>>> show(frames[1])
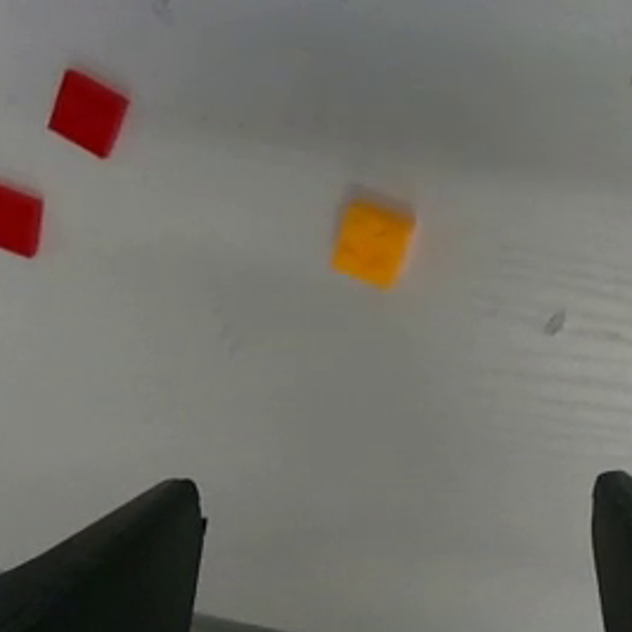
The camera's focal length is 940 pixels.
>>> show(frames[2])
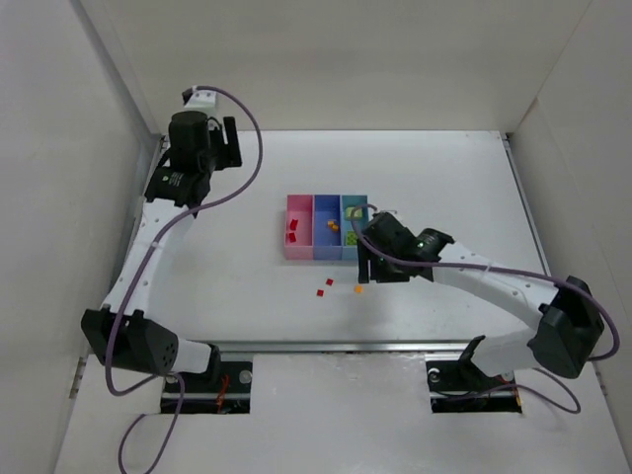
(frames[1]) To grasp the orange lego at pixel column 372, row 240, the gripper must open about 1.9 centimeters.
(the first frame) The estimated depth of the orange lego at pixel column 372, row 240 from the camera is 22.8 centimeters.
